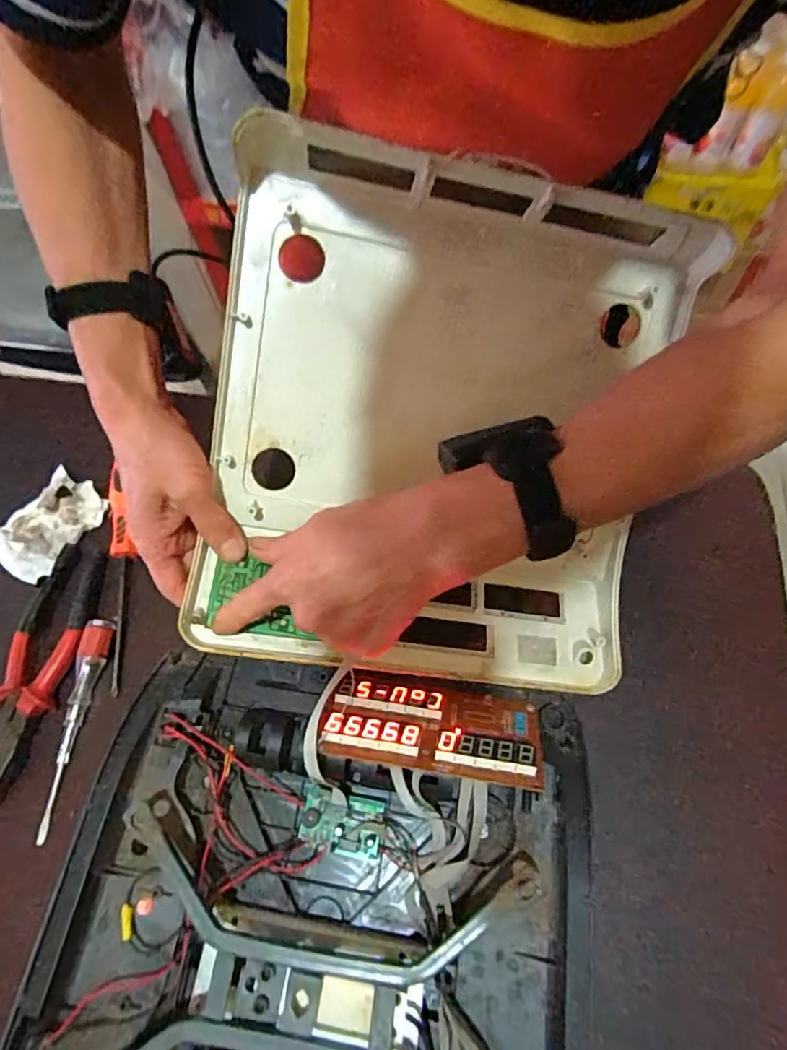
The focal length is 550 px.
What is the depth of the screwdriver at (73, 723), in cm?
43.8
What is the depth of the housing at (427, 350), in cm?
40.0
